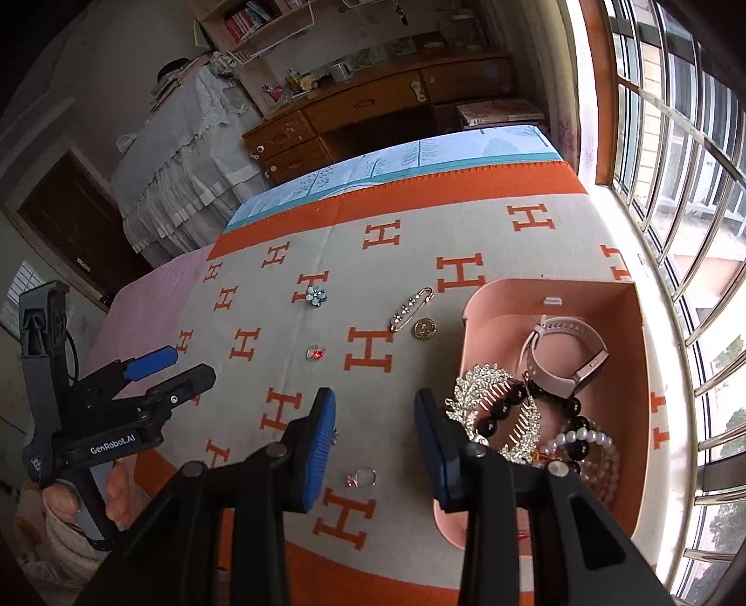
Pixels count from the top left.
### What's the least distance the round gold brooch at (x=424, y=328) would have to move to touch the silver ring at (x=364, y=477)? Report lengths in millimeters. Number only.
114

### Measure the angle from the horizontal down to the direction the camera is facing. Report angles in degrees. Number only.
48

